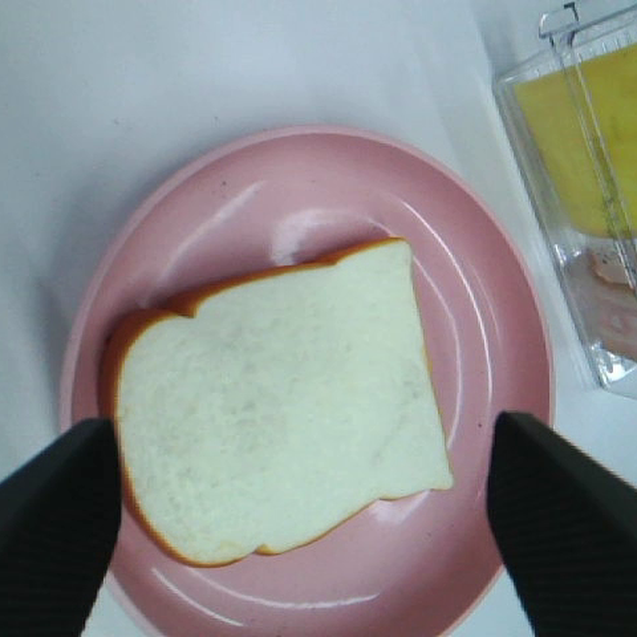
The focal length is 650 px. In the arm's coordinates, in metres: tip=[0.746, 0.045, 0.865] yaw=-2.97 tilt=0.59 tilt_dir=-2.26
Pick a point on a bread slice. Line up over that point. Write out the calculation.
Bread slice: at (271, 398)
Where the gripper would land: (144, 385)
Error right in the picture ≈ 0.046 m
Error up in the picture ≈ -0.007 m
Picture right, in the arm's axes = (cos(yaw), sin(yaw)) = (cos(-2.97), sin(-2.97)) = (-0.985, -0.171)
Picture up, in the arm's axes = (-sin(yaw), cos(yaw)) = (0.171, -0.985)
Move = error right · picture right + error up · picture up = 0.046 · (-0.985, -0.171) + (-0.007) · (0.171, -0.985) = (-0.047, -0.001) m
New position = tip + move = (0.746, 0.045) + (-0.047, -0.001) = (0.699, 0.044) m
Length of the move = √((-0.047)² + (-0.001)²) = 0.047 m
Already lined up (within 0.02 m)? 0.047 ≥ 0.02, so no
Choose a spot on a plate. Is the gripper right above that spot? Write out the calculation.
Plate: at (288, 195)
Where the gripper would land: (144, 385)
Error right in the picture ≈ 0.061 m
Error up in the picture ≈ 0.071 m
Picture right, in the arm's axes = (cos(yaw), sin(yaw)) = (cos(-2.97), sin(-2.97)) = (-0.985, -0.171)
Picture up, in the arm's axes = (-sin(yaw), cos(yaw)) = (0.171, -0.985)
Move = error right · picture right + error up · picture up = 0.061 · (-0.985, -0.171) + 0.071 · (0.171, -0.985) = (-0.048, -0.080) m
New position = tip + move = (0.746, 0.045) + (-0.048, -0.080) = (0.698, -0.035) m
Length of the move = √((-0.048)² + (-0.080)²) = 0.093 m
Lined up (within 0.02 m)? 0.093 ≥ 0.02, so no
